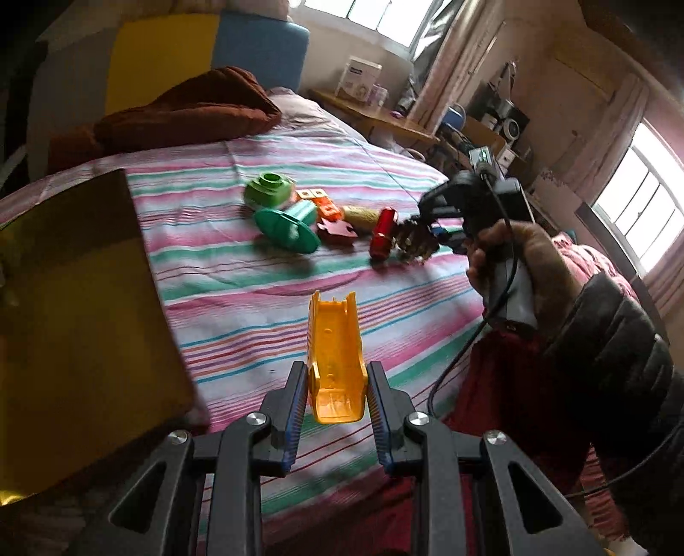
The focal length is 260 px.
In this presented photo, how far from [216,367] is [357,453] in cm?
12.2

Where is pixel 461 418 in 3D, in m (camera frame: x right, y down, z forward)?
(0.115, 0.110, 0.205)

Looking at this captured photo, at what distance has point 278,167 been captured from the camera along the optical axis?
0.39m

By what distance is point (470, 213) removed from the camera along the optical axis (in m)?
0.23

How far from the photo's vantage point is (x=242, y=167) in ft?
1.18

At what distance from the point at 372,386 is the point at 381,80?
67.77 inches

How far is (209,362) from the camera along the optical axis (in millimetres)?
175

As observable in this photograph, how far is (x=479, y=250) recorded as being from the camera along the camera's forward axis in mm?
206

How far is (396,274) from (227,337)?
20.9cm

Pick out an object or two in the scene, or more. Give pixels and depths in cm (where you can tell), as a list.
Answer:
- striped bedspread (240,274): 23.8 cm
- green ring (269,190)
- red cylinder (381,233): 31.4 cm
- yellow-brown box wall (81,308)
- orange block (323,205): 32.8 cm
- brown cushion (188,111): 32.3 cm

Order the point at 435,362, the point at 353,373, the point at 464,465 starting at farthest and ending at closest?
the point at 435,362, the point at 353,373, the point at 464,465

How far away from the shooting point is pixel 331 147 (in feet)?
1.71

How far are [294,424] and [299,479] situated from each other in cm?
10.6

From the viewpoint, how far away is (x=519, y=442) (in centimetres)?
18.2

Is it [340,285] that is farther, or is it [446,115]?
[446,115]

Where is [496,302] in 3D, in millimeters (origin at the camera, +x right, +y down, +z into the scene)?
(129, 2, 184)

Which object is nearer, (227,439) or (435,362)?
(227,439)

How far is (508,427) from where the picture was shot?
19.0 centimetres
